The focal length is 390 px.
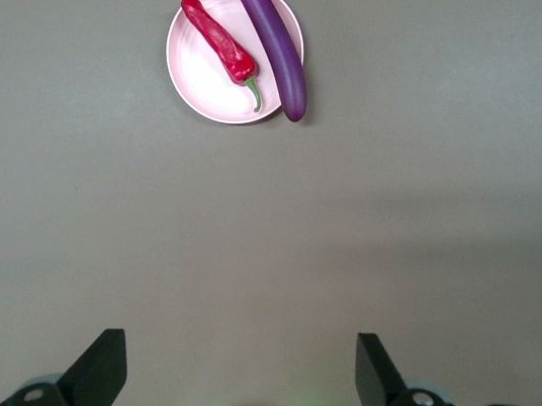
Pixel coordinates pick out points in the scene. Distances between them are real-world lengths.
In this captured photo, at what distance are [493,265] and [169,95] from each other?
0.582 m

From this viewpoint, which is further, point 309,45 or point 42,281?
point 42,281

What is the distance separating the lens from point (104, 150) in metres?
0.617

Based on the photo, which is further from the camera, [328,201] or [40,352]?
[40,352]

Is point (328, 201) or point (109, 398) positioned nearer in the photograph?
point (109, 398)

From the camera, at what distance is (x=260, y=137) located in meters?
0.608

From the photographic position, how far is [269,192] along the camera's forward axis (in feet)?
2.040

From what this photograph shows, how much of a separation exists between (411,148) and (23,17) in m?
0.622

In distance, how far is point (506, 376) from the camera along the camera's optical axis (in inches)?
26.09

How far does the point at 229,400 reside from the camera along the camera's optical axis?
0.685m

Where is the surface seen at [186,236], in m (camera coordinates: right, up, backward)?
(-0.138, -0.055, -0.637)

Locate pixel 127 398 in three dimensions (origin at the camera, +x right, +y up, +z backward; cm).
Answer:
(-25.7, -35.1, -69.0)

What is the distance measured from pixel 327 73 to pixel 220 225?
11.31 inches

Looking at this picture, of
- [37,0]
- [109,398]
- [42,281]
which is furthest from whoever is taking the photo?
[42,281]

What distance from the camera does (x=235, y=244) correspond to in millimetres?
637

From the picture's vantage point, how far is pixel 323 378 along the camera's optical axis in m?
0.673

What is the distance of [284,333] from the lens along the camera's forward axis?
661mm

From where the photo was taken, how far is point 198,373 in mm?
678

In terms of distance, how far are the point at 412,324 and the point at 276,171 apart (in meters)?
0.342

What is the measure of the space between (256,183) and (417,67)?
0.975ft

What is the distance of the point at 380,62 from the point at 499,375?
0.557 meters

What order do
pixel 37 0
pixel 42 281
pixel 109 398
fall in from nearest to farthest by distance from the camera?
pixel 109 398 < pixel 37 0 < pixel 42 281

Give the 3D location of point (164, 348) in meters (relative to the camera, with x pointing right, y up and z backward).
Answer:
(-0.185, -0.253, -0.672)
